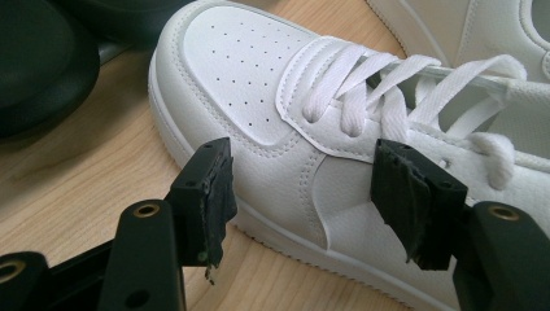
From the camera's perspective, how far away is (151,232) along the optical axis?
6.1 centimetres

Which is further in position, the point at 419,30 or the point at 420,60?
the point at 419,30

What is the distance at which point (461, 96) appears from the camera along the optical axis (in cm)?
11.1

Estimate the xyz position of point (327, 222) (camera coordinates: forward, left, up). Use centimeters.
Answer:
(11.9, -2.2, -2.8)

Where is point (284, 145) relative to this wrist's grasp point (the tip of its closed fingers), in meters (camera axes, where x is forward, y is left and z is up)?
(0.003, 0.006, 0.006)

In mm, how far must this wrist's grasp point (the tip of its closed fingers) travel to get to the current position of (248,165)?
23

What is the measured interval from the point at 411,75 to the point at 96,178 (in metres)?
0.159

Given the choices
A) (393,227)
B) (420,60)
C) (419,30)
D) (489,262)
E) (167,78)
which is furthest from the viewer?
(419,30)

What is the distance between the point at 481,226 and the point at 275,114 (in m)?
0.078

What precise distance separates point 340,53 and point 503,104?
0.065 m

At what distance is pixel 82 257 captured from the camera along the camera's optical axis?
0.063 metres

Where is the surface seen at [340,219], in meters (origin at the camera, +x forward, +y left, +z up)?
(0.117, -0.027, -0.027)

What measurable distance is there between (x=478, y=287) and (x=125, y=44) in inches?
8.14

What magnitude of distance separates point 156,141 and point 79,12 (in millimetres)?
78

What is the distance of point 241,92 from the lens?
0.399 feet

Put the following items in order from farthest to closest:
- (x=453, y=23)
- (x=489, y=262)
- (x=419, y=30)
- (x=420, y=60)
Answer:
(x=419, y=30), (x=453, y=23), (x=420, y=60), (x=489, y=262)

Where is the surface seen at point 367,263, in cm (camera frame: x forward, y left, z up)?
(12.3, -4.1, -4.7)

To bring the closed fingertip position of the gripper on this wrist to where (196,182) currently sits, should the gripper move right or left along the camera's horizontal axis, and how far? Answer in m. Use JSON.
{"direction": "left", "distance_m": 0.030}

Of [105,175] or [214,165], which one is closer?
[214,165]

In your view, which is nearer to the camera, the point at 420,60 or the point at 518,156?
the point at 518,156

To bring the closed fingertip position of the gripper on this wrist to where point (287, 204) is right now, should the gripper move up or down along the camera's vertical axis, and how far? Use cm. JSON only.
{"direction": "down", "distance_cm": 1.9}

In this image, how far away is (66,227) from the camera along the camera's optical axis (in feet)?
0.440

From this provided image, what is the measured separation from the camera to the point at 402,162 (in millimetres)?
77

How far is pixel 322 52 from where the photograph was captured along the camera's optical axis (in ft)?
0.409

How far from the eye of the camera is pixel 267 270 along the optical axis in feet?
0.479

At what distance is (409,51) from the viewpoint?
24.3 cm
